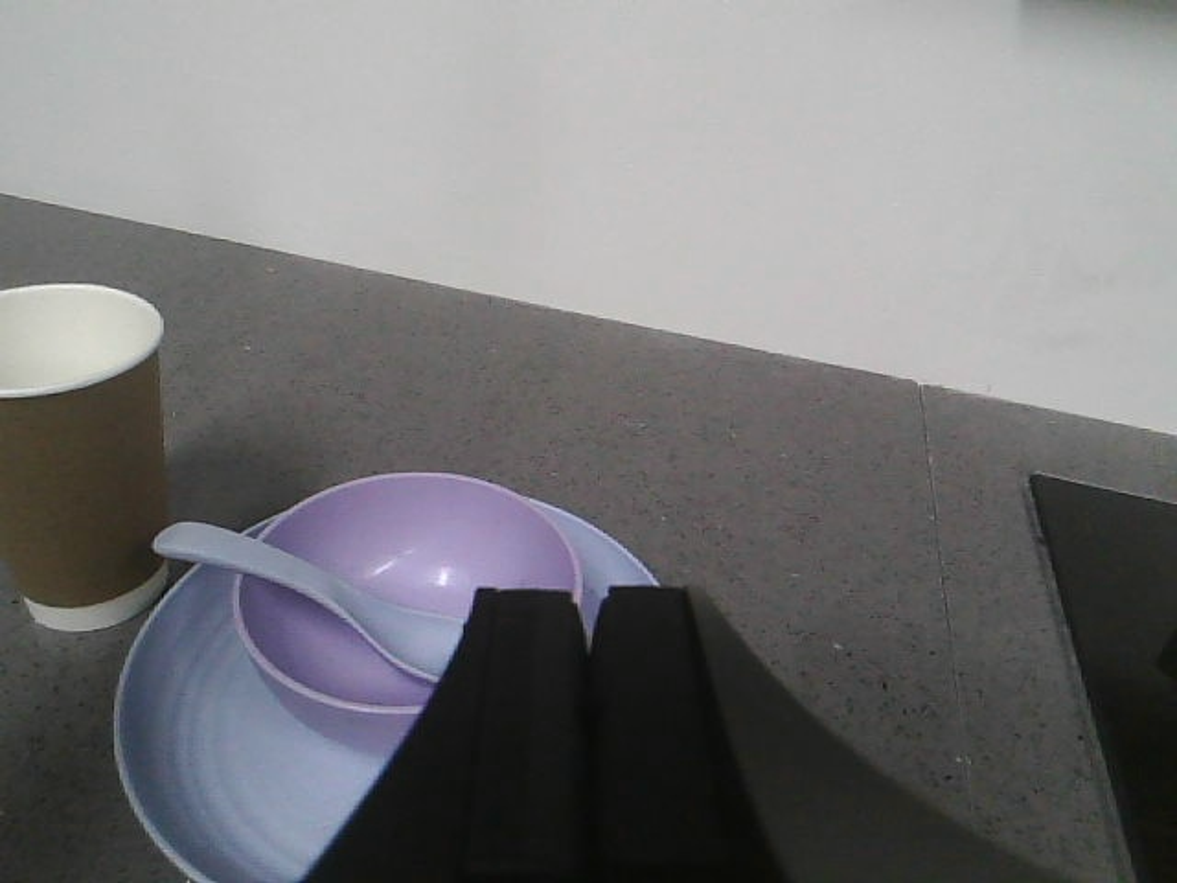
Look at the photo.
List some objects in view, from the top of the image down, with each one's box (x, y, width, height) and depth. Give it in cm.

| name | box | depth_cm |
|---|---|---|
| brown paper cup | [0, 285, 167, 346] | 35.4 |
| purple bowl | [234, 473, 349, 278] | 41.2 |
| black cooktop | [1030, 475, 147, 408] | 51.5 |
| light blue plate | [114, 502, 543, 381] | 33.0 |
| light blue spoon | [153, 522, 310, 160] | 38.7 |

